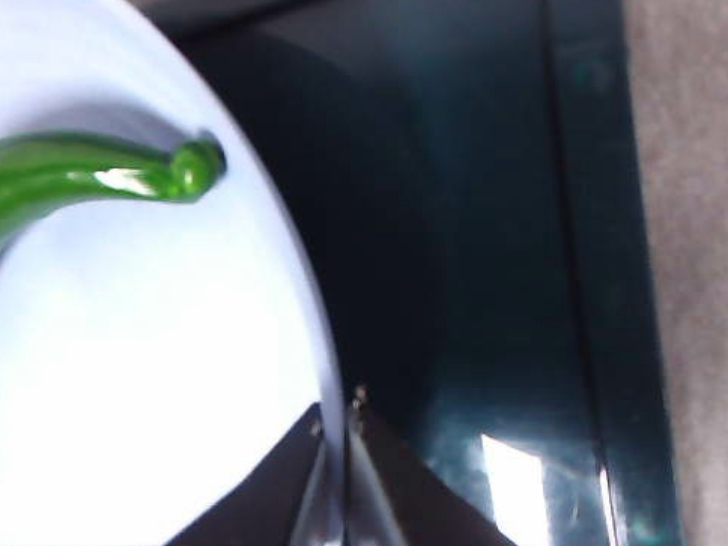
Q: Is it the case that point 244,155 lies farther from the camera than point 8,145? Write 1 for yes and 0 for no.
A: 0
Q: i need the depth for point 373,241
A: around 149mm
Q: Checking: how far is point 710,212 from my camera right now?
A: around 126mm
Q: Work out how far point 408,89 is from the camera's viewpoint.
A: around 142mm
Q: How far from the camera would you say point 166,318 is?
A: around 164mm
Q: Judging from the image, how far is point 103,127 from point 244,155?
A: around 60mm
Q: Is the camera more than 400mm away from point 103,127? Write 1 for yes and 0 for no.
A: 0
